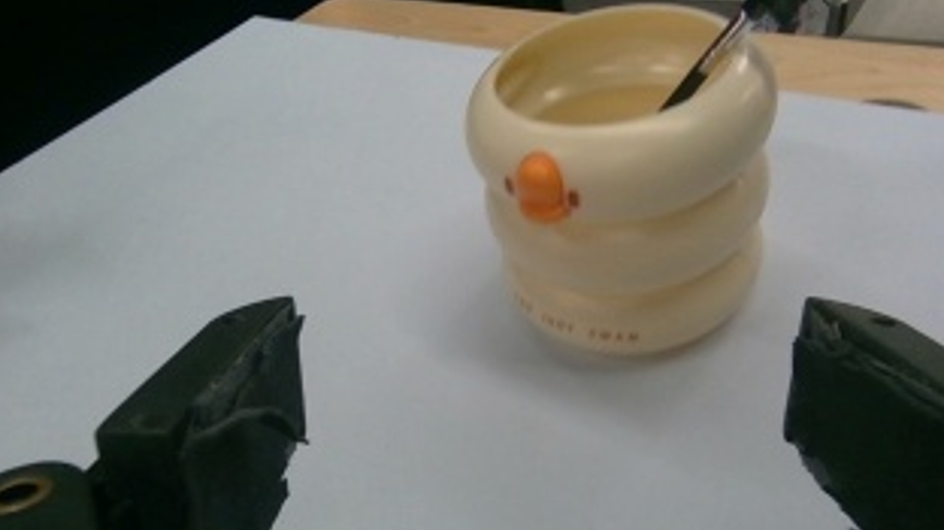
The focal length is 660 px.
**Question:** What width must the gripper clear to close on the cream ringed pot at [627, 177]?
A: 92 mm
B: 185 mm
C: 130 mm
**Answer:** A

